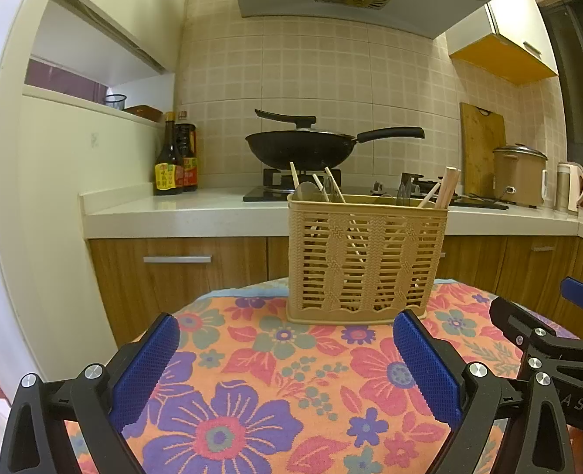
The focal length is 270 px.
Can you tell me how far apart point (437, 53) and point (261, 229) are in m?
1.23

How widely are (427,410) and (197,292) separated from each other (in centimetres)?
46.0

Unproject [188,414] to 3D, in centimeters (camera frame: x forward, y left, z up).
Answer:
(17.1, 8.3, -14.4)

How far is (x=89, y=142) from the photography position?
1.472ft

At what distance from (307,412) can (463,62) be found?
5.018 feet

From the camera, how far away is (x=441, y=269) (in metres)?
0.53

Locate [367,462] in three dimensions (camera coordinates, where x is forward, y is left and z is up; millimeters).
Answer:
(133, -54, -158)

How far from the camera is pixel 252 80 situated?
3.078 ft

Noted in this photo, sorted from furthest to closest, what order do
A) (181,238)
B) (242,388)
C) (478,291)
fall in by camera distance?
(181,238), (478,291), (242,388)

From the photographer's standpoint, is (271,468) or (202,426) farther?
(202,426)

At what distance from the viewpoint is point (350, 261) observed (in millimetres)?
289

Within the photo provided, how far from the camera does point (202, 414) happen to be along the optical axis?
0.570ft

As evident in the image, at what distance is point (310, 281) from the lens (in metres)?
0.30

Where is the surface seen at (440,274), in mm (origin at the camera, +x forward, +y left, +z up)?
(539, -339, -85)

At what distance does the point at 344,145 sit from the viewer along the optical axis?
65.8cm

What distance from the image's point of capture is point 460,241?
1.691 ft

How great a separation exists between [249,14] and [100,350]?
129.0cm

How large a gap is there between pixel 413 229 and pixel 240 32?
110.1 centimetres

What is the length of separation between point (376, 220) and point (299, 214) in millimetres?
82

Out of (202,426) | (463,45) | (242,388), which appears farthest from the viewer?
(463,45)

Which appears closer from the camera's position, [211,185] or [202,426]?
[202,426]

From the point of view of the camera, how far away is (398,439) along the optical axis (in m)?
0.15

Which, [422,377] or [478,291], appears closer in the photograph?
[422,377]
